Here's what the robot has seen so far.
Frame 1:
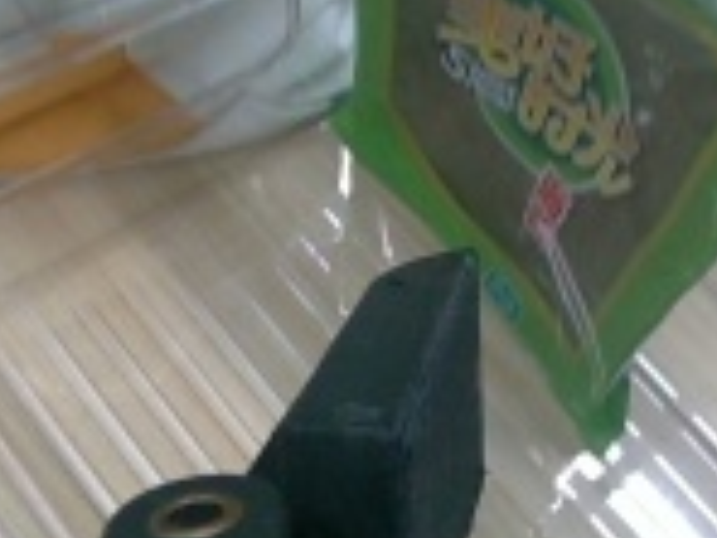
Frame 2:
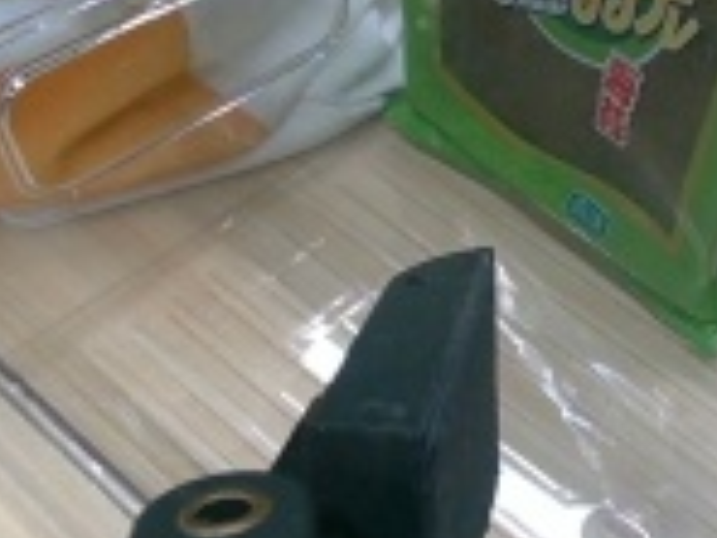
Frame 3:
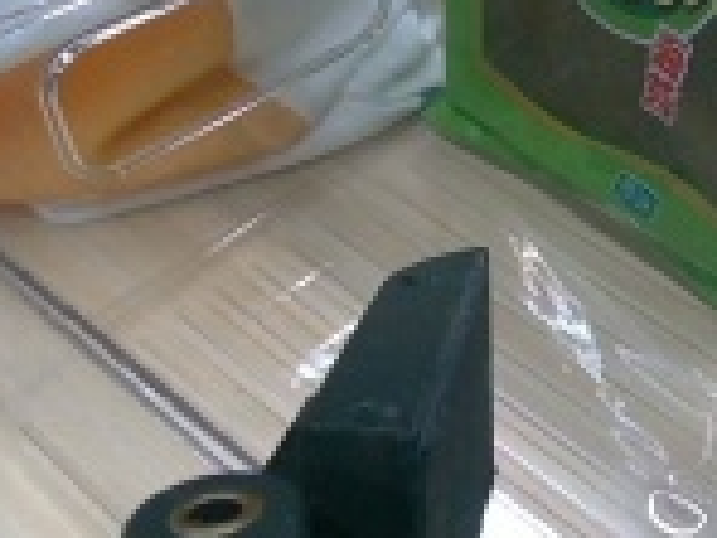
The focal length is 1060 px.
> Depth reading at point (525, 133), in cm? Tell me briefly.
In camera coordinates, point (525, 133) has a depth of 26.4cm.
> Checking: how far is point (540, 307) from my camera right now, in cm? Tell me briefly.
Point (540, 307) is at a depth of 24.9cm.
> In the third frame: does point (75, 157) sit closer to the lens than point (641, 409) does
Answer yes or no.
no
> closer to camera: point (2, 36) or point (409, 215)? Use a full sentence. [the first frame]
Of the two, point (2, 36) and point (409, 215), the one nearest the camera is point (2, 36).
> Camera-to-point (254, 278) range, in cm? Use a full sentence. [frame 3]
Relative to the camera, point (254, 278) sits at a depth of 26.4cm.
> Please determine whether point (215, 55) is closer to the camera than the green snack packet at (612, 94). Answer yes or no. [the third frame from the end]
no
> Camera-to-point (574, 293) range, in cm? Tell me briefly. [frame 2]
The photo places point (574, 293) at a depth of 26.0cm.
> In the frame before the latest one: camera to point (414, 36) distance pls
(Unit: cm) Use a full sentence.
From where the picture was taken, point (414, 36) is about 27.1cm away.
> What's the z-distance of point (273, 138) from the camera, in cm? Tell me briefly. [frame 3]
Looking through the camera, point (273, 138) is about 28.1cm away.
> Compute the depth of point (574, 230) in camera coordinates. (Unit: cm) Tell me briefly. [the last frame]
Point (574, 230) is at a depth of 26.6cm.
